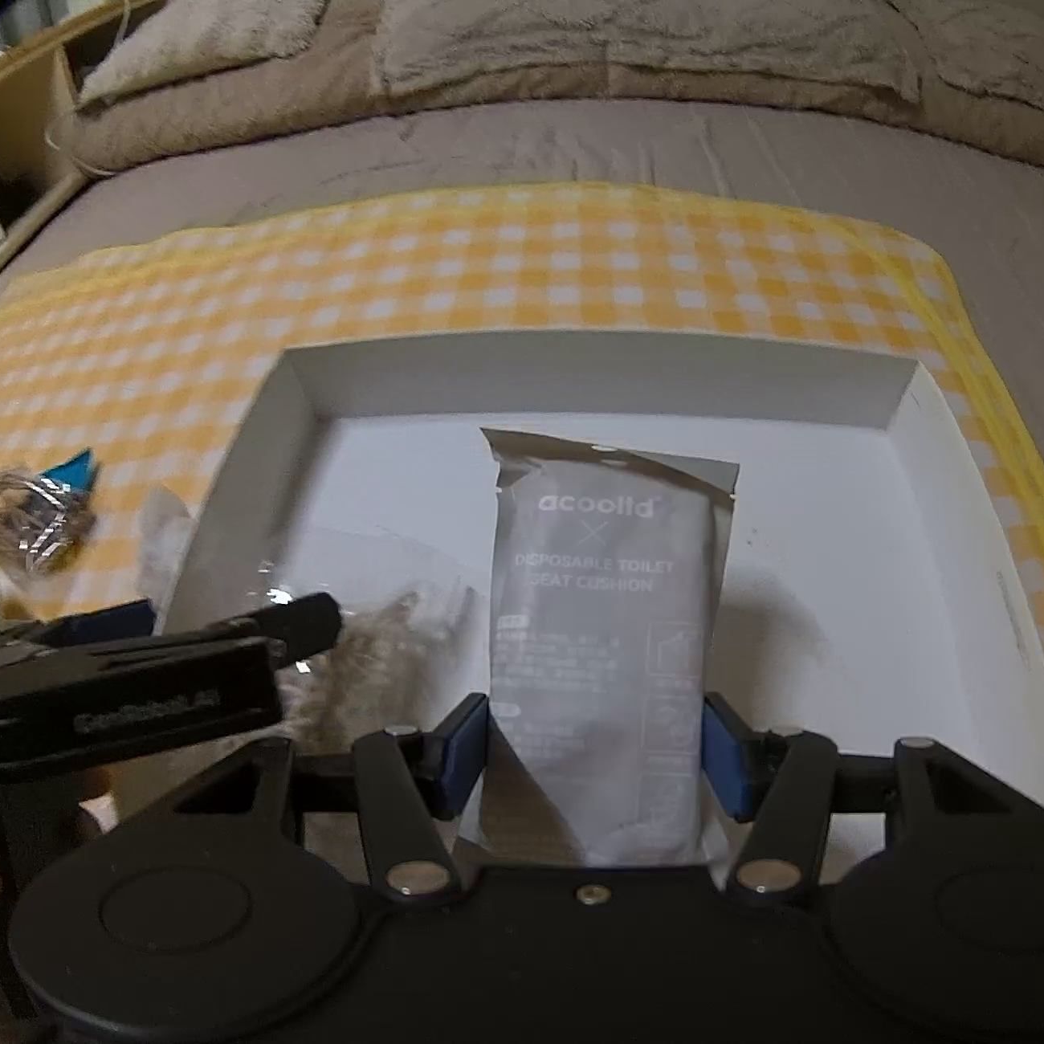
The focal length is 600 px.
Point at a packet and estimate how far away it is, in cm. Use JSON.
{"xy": [609, 541], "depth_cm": 14.6}
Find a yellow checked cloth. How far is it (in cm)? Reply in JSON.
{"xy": [136, 353], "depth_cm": 33.2}
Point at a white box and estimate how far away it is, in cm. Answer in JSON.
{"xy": [877, 617], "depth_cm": 23.5}
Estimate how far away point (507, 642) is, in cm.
13.9
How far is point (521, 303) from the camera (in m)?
0.34
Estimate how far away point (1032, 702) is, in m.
0.17
